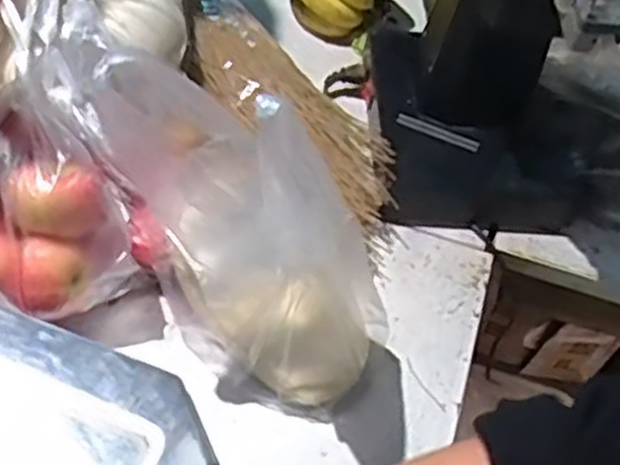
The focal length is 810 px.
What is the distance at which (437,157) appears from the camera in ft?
2.93

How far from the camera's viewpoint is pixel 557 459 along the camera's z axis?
447 mm

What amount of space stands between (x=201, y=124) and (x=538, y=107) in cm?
51.6

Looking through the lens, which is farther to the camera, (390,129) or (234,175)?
(390,129)

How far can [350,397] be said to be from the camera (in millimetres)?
723

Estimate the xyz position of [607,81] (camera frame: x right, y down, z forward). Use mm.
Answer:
(325, -166, 910)

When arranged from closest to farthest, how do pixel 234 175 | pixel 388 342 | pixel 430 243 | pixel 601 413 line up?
pixel 601 413
pixel 234 175
pixel 388 342
pixel 430 243

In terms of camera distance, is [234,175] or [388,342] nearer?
[234,175]

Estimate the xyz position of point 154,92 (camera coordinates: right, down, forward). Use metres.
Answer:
(-0.105, -0.094, 0.537)

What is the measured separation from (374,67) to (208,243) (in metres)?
0.40

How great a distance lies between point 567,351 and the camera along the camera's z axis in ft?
3.65

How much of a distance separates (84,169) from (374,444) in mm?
350

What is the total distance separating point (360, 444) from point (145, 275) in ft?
0.80

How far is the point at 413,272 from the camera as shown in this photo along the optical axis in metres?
0.84

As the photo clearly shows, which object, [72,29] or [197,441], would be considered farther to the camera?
[72,29]

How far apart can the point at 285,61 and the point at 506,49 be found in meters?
0.23

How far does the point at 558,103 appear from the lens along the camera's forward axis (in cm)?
92.5

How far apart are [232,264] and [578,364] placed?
2.157ft

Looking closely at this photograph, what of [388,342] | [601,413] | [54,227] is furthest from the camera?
[388,342]

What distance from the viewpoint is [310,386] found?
70.6 cm

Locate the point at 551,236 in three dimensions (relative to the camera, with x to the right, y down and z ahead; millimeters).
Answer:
(253, 4, 873)

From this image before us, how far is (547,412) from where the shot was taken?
1.479ft

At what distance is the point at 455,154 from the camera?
0.88 meters
